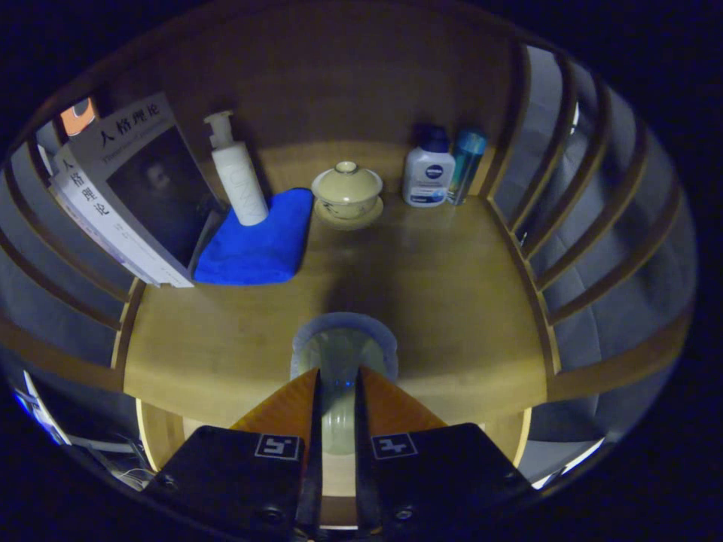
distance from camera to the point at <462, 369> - 20.5 centimeters.
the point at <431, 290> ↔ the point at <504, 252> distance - 13.3 centimeters.
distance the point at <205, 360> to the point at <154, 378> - 9.5 centimeters.
